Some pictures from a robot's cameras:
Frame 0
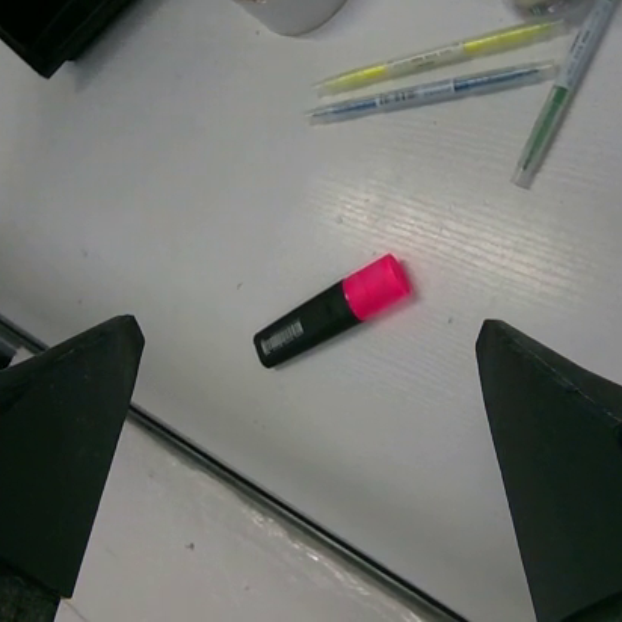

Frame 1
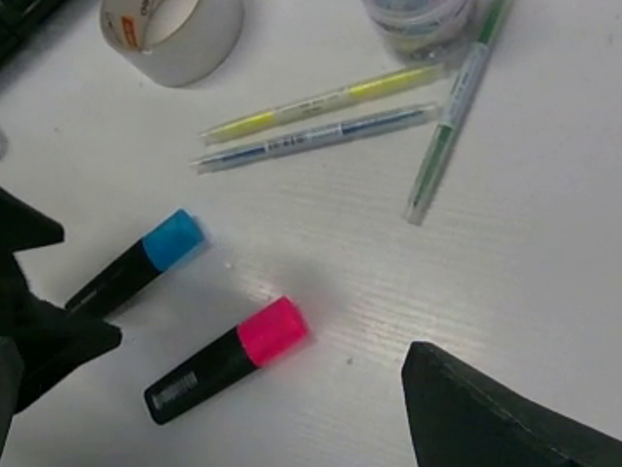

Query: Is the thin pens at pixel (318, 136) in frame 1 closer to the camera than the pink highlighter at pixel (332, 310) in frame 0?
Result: No
